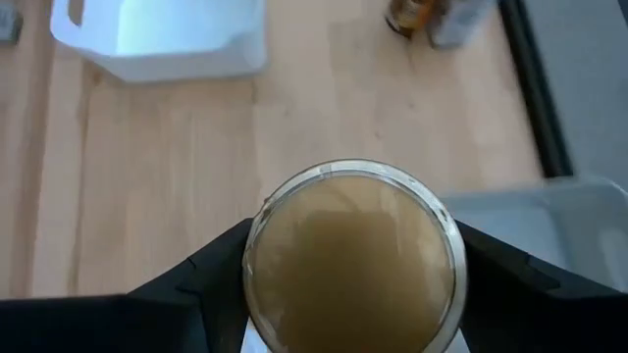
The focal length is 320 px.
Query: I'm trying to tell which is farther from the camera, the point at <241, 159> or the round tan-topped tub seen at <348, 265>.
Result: point at <241, 159>
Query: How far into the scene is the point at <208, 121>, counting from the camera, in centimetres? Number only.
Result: 35.3
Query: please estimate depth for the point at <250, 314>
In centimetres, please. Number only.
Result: 8.0
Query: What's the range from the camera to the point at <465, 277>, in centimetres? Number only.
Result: 7.7
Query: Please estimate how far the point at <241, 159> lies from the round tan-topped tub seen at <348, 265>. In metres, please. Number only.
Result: 0.280
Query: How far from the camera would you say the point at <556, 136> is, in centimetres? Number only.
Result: 32.3
